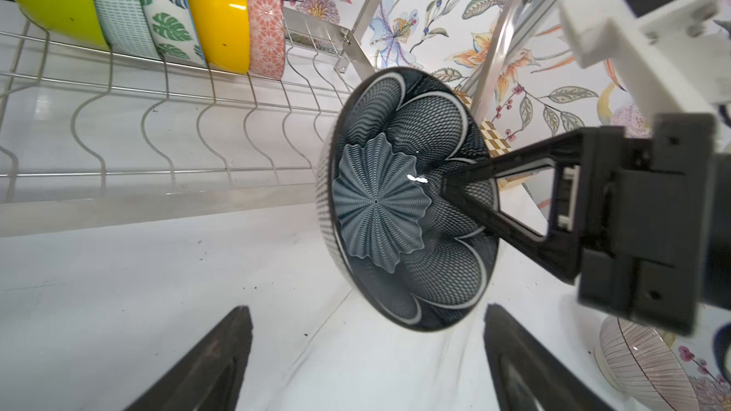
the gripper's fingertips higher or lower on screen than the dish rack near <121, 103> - lower
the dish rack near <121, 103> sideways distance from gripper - left 9in
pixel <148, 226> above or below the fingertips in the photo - above
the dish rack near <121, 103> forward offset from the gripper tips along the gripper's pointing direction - 8in
